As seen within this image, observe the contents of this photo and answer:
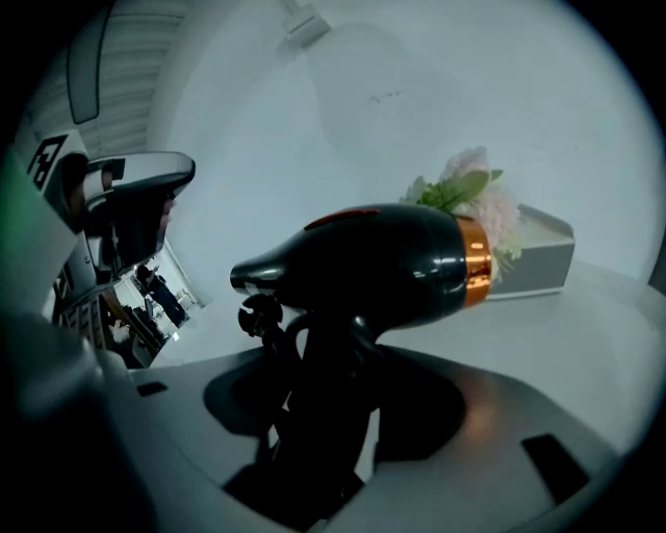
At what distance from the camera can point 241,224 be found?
1.880 feet

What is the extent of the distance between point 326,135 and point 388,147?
0.14m

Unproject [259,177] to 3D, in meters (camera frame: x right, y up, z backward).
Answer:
(-0.226, 0.268, -0.415)

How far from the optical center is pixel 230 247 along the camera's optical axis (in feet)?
2.26

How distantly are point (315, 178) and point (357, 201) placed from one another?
0.12 meters

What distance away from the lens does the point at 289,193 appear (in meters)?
0.40

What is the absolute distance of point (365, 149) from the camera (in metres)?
0.26

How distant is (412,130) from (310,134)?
0.699 feet

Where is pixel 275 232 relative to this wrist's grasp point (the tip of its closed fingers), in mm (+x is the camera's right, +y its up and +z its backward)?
(-189, 163, -393)

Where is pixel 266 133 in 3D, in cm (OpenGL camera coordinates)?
(-17.9, 35.1, -32.7)

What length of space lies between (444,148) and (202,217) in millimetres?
1104

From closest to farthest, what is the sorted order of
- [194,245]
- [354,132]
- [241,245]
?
[354,132]
[241,245]
[194,245]

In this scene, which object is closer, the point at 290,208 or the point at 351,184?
the point at 351,184

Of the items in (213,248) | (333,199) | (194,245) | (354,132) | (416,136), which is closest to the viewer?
(416,136)

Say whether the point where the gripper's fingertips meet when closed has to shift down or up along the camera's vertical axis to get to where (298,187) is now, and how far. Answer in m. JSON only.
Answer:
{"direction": "up", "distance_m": 0.254}

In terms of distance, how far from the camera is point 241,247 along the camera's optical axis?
0.64 m

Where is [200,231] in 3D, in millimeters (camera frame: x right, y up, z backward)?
(-831, 212, -792)

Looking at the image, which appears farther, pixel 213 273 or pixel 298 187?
pixel 213 273

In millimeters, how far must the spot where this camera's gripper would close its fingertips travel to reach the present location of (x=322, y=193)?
337

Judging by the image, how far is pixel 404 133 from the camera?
0.718 feet

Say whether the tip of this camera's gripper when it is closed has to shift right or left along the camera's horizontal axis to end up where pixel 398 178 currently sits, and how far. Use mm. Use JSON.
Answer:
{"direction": "right", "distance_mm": 129}

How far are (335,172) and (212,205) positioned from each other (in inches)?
26.21

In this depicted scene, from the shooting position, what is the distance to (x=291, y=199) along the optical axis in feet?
1.32

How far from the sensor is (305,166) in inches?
13.23

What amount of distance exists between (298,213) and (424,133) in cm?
34.6

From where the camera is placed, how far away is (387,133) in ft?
0.76

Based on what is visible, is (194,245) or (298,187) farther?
(194,245)
